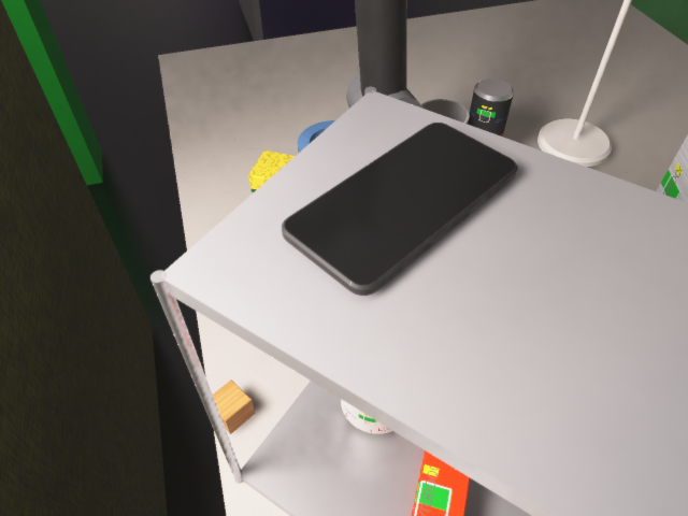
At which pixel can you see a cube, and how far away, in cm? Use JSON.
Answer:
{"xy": [233, 405], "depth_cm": 55.7}

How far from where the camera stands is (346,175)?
0.363 meters

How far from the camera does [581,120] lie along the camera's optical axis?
841mm

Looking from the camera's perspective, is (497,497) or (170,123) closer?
(497,497)

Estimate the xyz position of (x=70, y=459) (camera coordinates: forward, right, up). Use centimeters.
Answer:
(79.0, -38.8, -28.6)

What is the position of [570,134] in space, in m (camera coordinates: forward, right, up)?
(0.873, 0.355, 0.193)

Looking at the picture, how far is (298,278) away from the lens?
30.6 centimetres

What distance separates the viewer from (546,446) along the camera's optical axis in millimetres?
243

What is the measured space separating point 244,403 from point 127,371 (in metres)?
0.790

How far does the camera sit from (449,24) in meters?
1.152

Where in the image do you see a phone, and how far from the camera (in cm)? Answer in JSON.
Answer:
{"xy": [398, 206], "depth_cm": 33.1}

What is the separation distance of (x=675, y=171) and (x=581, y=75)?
1.320 ft

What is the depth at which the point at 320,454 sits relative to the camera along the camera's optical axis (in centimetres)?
54.4

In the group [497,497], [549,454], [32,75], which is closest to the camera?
[549,454]

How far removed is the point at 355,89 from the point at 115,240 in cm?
148.3

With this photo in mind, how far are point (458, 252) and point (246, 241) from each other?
0.123 meters

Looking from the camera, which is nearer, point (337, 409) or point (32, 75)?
point (337, 409)

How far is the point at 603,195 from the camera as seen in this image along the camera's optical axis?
1.148 ft

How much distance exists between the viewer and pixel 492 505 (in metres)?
0.511
